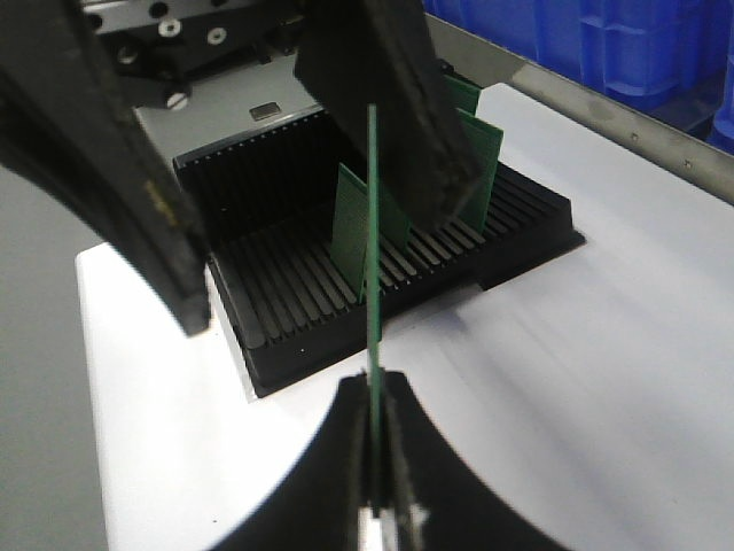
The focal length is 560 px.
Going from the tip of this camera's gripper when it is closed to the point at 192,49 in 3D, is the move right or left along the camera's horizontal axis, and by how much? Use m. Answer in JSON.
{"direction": "left", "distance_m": 0.053}

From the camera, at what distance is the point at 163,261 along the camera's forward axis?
8.8cm

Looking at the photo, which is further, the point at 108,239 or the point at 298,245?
the point at 298,245

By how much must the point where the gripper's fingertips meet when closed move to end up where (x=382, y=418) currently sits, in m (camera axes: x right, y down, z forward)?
(0.000, -0.006, -0.022)

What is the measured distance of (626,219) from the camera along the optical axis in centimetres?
44.8

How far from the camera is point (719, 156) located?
43.4cm

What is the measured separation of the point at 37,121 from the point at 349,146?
0.41 m

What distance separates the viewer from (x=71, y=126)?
0.286 feet

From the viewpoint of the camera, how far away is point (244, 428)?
0.36 meters

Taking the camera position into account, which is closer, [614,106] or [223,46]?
[223,46]

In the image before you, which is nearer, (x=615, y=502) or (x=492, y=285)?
(x=615, y=502)

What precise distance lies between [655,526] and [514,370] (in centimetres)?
11.3

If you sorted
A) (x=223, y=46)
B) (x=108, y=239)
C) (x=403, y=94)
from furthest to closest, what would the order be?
(x=223, y=46) > (x=403, y=94) > (x=108, y=239)

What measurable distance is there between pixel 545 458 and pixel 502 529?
280mm

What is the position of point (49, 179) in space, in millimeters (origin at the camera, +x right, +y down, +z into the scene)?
(-53, -14, 96)

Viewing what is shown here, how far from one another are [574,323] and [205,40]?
1.005 feet

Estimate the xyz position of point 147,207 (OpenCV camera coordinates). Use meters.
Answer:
(-0.033, -0.008, 0.087)

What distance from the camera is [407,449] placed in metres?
0.08

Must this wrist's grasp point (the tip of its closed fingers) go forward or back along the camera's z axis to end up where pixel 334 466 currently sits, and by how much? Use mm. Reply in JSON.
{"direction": "back", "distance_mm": 37}

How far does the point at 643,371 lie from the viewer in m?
0.35

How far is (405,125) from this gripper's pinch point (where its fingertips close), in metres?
0.07

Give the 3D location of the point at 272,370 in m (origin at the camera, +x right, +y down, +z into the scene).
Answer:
(-0.061, 0.071, 0.376)

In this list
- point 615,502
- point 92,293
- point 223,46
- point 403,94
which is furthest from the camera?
point 92,293

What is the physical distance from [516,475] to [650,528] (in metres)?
0.07

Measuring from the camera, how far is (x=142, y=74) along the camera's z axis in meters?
0.17

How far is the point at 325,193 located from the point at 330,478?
1.418 ft

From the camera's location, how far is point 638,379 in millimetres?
345
